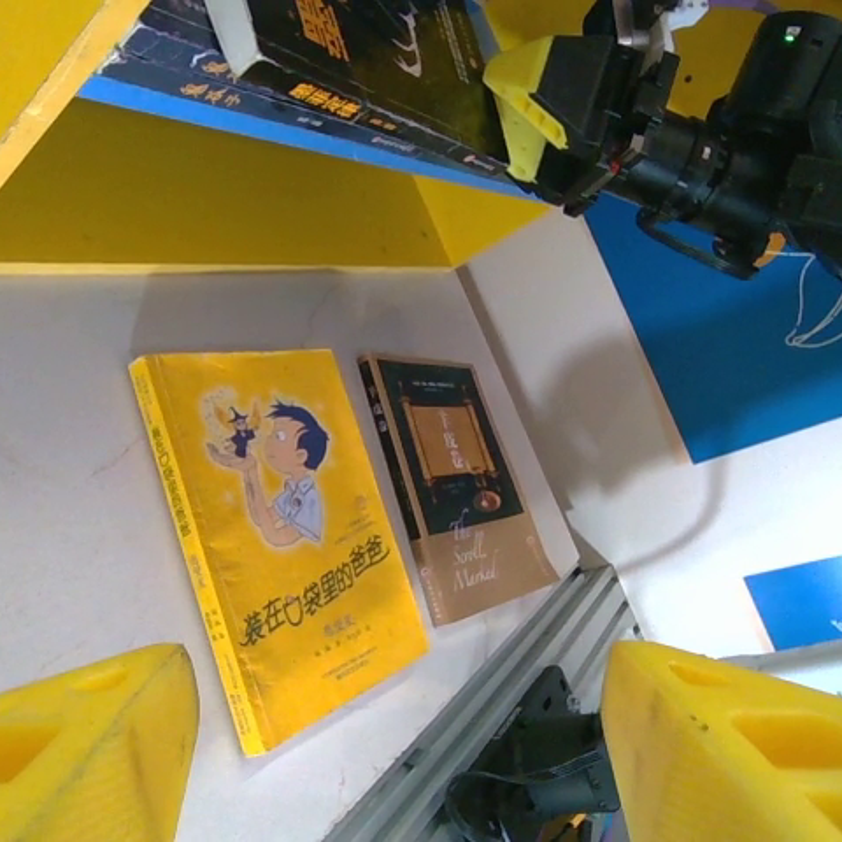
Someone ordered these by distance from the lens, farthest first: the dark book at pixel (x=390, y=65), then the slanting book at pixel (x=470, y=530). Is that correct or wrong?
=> wrong
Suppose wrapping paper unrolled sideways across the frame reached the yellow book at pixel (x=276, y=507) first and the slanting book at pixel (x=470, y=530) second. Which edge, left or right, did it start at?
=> left
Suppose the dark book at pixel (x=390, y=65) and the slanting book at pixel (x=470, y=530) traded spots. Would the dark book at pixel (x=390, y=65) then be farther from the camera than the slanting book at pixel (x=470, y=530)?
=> yes
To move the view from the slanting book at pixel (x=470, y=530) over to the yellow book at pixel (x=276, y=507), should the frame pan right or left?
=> left
